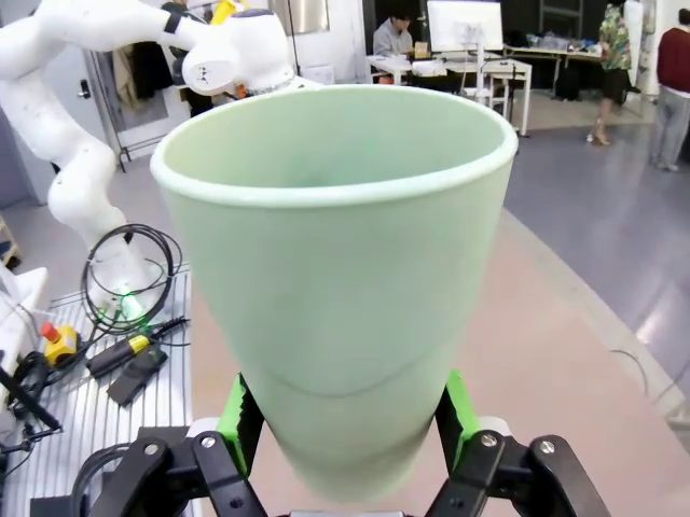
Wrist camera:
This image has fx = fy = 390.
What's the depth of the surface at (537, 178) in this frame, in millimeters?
Its depth is about 2634 mm.
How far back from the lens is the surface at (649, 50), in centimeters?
Roughly 390.4 cm.
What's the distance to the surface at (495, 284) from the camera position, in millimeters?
Somewhere near 624 mm.
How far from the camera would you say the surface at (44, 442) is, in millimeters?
577 mm or so.
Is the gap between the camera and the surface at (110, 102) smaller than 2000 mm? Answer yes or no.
no
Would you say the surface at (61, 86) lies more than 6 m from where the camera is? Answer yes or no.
no
